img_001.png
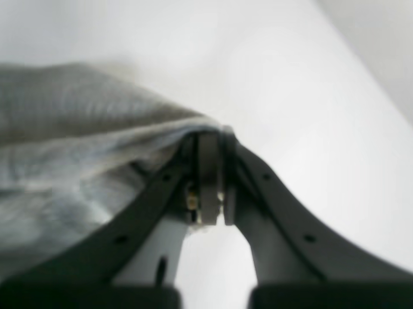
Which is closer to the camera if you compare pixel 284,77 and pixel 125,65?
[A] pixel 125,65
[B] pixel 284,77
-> A
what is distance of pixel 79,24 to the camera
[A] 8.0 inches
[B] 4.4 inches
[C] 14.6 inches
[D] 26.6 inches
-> A
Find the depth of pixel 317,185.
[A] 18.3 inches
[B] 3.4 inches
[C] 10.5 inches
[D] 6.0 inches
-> C
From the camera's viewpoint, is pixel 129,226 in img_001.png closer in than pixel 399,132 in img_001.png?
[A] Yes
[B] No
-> A
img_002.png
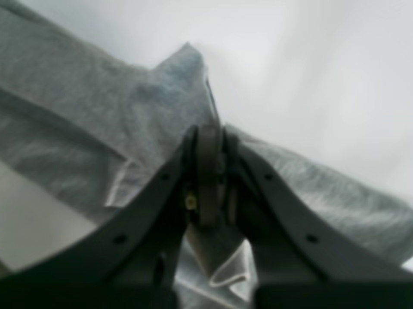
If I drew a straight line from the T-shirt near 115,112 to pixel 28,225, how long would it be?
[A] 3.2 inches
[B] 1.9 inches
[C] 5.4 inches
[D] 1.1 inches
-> C
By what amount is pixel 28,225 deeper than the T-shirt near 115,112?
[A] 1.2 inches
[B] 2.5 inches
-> A
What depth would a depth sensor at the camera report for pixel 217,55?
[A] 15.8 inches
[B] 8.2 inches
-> B
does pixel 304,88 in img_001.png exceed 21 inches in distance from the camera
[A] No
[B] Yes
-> A
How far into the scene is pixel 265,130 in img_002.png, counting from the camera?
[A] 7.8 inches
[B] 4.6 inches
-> A
